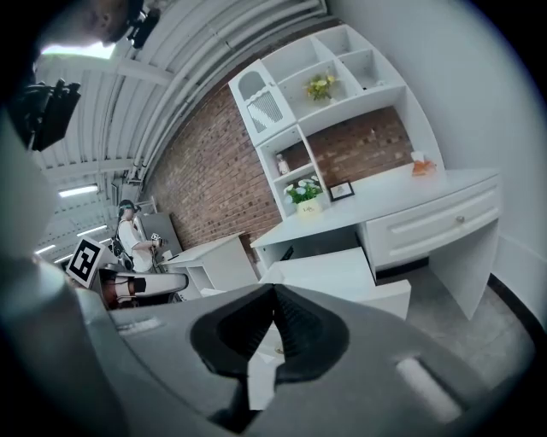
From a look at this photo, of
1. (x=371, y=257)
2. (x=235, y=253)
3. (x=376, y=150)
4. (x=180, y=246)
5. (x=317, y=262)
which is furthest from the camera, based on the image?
(x=180, y=246)

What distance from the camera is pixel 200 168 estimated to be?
55.02 inches

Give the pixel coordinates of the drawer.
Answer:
[342,273]

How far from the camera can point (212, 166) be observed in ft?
4.32

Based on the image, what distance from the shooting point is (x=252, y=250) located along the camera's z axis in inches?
53.52

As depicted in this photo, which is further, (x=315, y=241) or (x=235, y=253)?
(x=235, y=253)

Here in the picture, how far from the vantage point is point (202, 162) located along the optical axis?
135.9 centimetres

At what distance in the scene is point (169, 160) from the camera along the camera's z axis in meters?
1.66

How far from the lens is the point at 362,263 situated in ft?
1.05

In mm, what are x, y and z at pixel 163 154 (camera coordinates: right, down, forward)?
(-1947, -1121, 1714)

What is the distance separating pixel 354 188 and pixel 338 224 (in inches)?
23.97

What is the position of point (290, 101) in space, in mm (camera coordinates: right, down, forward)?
(115, -863, 748)

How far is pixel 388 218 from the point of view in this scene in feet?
0.90

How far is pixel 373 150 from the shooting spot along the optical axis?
731 millimetres

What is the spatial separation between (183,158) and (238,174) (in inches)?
41.78

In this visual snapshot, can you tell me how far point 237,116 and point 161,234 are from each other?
80.78 inches

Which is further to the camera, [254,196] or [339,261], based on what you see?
[254,196]

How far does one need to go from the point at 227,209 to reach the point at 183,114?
1.60 metres
